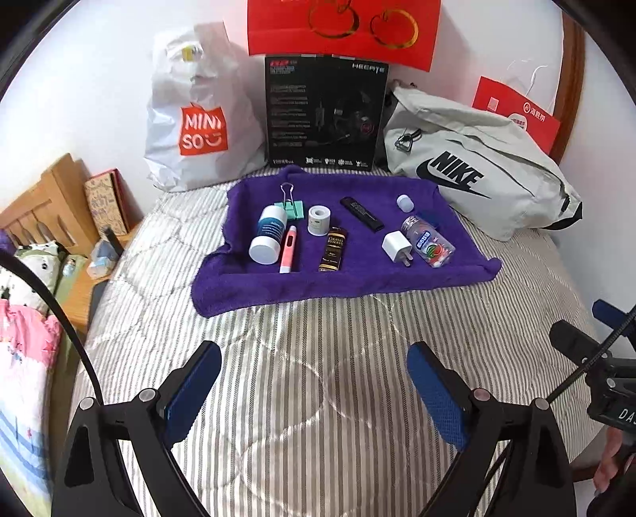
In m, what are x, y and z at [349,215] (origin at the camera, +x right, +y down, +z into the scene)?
(0.052, -0.091, 0.358)

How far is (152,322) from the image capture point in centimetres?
24.5

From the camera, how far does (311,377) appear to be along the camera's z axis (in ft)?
0.72

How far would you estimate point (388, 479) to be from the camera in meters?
0.15

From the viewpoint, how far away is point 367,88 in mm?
321

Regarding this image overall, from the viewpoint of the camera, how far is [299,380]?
0.22 metres

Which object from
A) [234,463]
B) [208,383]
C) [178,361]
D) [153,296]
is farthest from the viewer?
[153,296]

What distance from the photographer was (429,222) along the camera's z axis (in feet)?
1.03

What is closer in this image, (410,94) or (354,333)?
(354,333)

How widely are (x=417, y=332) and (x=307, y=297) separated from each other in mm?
130

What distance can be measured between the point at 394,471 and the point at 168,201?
533mm

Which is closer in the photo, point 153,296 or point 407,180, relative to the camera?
point 153,296

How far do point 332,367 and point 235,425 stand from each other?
0.11m

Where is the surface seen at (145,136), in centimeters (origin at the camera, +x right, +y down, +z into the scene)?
(-43.5, -35.9, 43.8)

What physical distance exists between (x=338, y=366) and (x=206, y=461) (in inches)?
6.36

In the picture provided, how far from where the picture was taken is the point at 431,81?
35.1 cm

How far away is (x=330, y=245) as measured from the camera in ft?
1.00

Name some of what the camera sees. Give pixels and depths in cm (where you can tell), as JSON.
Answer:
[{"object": "clear bottle", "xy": [427, 241]}, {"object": "black stick", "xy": [362, 214], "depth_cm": 34.6}, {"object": "tape roll", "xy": [319, 220], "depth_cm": 30.9}, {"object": "green clip", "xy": [290, 207], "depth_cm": 34.3}, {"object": "white plug", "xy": [396, 247], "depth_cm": 28.8}, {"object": "brown lighter", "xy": [334, 251], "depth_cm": 30.0}]
